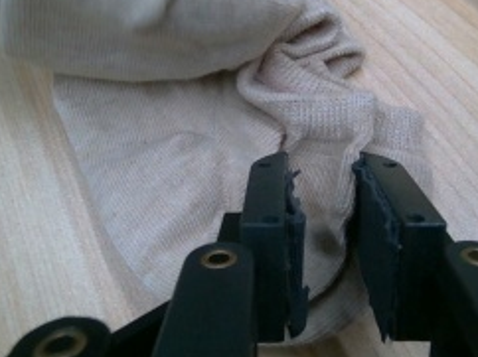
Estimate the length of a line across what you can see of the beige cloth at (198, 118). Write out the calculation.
Real size: about 7.9 cm
Edges: (93, 202), (333, 12)
Apparent size = sqrt((333 - 93)^2 + (202 - 12)^2) = 306 px
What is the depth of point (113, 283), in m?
0.11
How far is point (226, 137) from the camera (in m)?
0.11
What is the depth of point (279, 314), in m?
0.07
